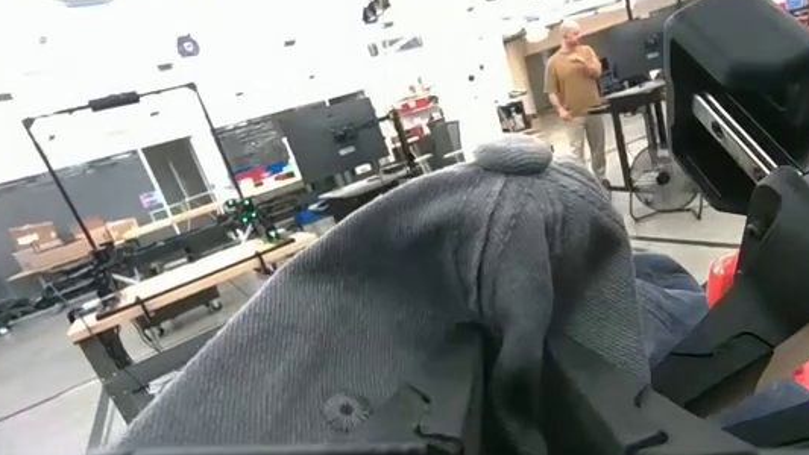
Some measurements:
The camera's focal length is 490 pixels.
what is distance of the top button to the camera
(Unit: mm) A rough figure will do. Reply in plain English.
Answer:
From the viewpoint of this photo, the top button is 102 mm away.
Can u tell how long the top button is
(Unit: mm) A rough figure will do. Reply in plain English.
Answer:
The estimated length of the top button is 16 mm.
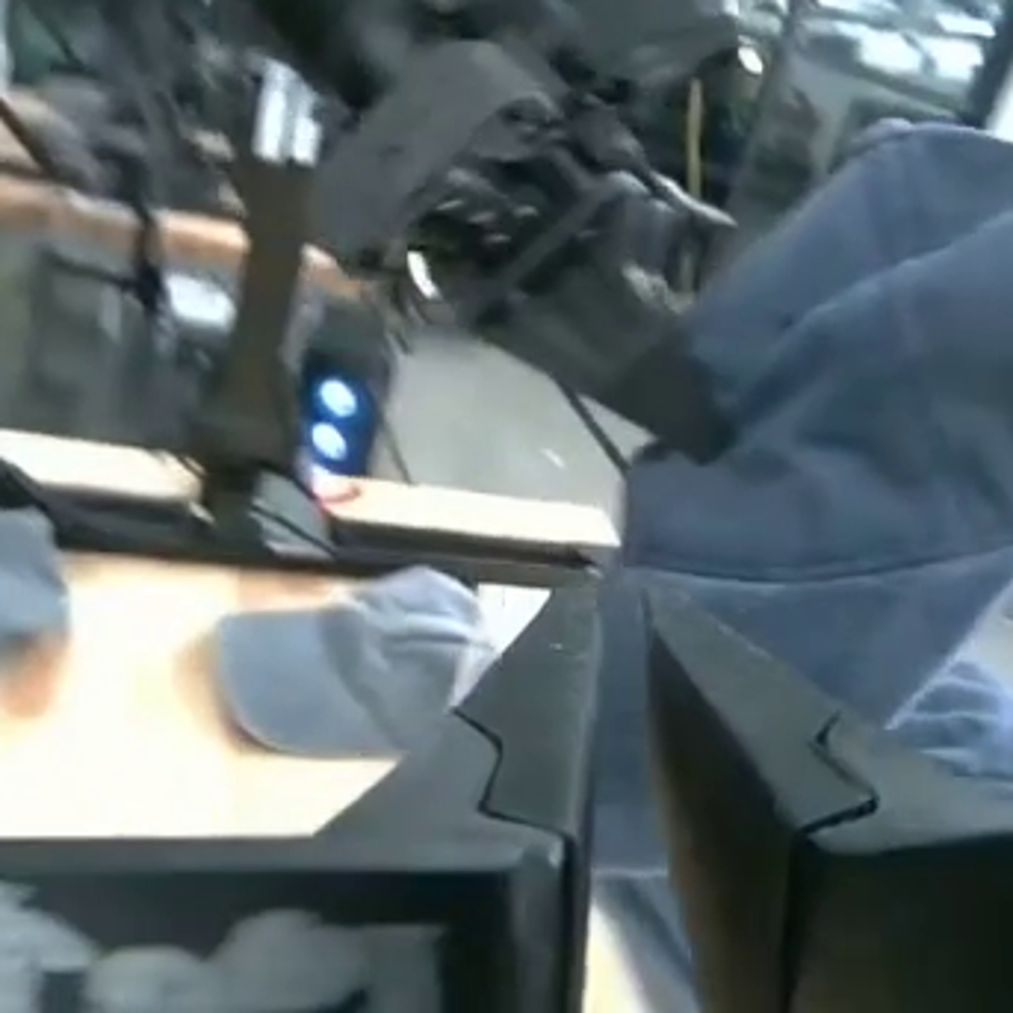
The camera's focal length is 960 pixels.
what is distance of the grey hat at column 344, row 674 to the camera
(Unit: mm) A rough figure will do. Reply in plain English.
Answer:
From the viewpoint of this photo, the grey hat at column 344, row 674 is 660 mm away.
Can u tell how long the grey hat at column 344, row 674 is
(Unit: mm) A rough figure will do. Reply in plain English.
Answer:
The estimated length of the grey hat at column 344, row 674 is 183 mm.
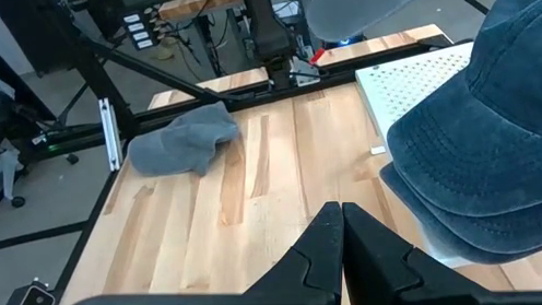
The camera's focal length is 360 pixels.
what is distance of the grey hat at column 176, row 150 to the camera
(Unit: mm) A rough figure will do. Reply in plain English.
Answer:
From the viewpoint of this photo, the grey hat at column 176, row 150 is 683 mm away.
